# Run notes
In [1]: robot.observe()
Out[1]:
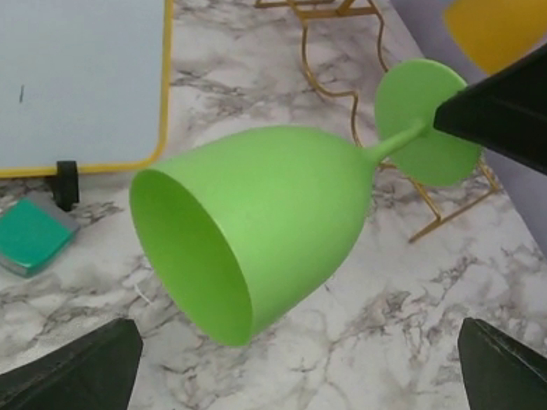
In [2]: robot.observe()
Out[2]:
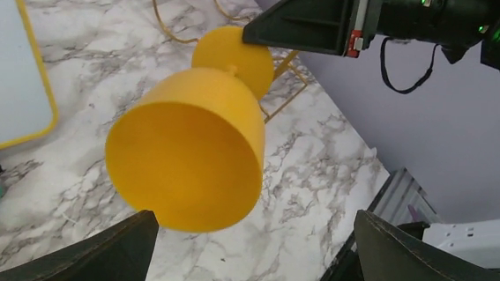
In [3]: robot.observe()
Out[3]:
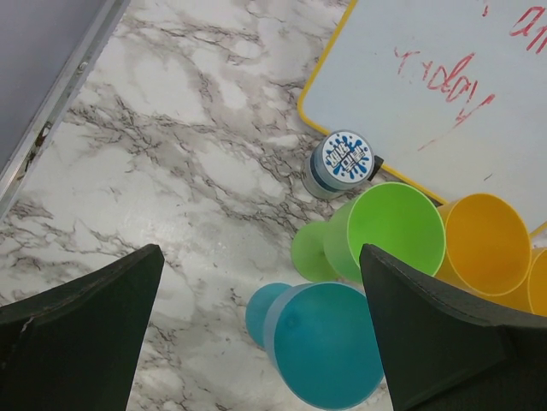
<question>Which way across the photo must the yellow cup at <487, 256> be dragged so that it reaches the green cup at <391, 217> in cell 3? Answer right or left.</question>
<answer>left</answer>
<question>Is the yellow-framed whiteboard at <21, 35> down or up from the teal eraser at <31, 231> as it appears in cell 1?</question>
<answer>up</answer>
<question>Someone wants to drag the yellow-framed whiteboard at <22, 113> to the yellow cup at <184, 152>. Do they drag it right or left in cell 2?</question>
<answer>right</answer>
